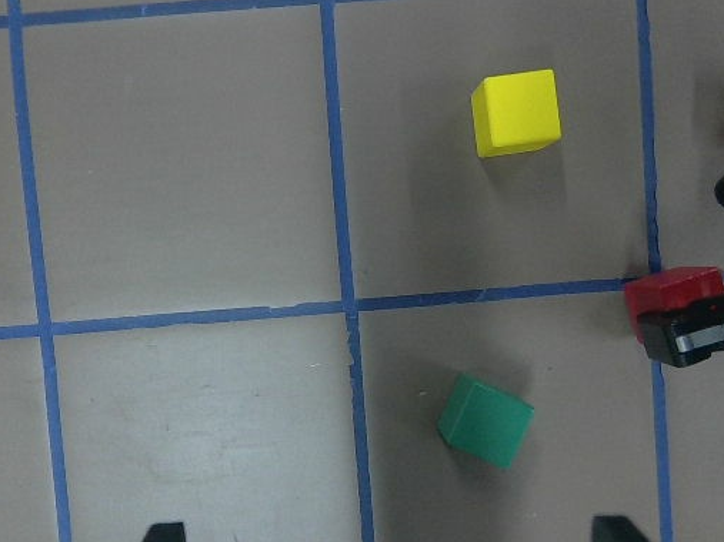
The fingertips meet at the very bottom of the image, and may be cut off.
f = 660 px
Centering the claw on the red block near x=669, y=290 means moving it 22.3 centimeters right and 2.7 centimeters up.
Along the gripper's pointing direction, the red block near x=669, y=290 lies ahead of the fingertips by 31.5 centimeters.
